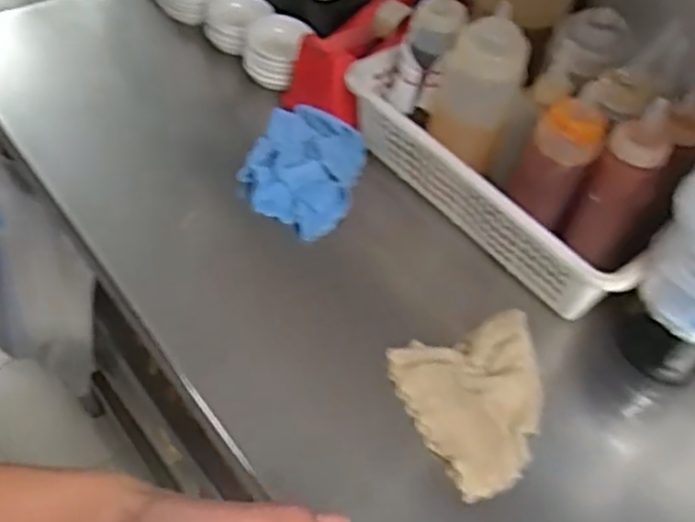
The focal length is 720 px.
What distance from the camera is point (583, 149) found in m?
0.552

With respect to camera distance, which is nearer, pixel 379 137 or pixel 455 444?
pixel 455 444

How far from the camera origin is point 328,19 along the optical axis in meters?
0.770

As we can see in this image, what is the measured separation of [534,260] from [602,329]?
91 millimetres

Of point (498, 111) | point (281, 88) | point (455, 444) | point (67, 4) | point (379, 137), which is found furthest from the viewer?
point (67, 4)

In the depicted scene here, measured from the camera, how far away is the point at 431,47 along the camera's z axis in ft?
2.074

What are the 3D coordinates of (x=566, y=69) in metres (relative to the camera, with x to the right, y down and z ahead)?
(0.173, -0.153, 0.577)

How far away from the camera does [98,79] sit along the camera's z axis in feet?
2.818

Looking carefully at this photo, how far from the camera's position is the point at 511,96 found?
0.596 meters

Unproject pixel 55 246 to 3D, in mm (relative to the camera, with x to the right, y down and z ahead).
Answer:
(-370, -19, 892)

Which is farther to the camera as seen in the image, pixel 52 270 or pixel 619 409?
pixel 52 270

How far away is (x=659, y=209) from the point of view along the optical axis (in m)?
0.550

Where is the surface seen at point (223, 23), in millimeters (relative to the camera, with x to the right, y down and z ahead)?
(-138, -265, 786)

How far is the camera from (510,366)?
1.771 feet

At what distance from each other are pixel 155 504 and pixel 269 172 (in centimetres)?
38.2

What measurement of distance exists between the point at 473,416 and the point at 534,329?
0.506ft

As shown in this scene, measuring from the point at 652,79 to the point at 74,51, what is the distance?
64.4 cm

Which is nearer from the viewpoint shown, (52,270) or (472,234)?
(472,234)

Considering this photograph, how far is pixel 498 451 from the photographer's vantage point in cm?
51.1

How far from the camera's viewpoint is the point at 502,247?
622 millimetres

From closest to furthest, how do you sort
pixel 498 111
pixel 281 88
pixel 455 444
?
pixel 455 444
pixel 498 111
pixel 281 88

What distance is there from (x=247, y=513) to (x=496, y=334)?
291 mm

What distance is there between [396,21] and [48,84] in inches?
17.28
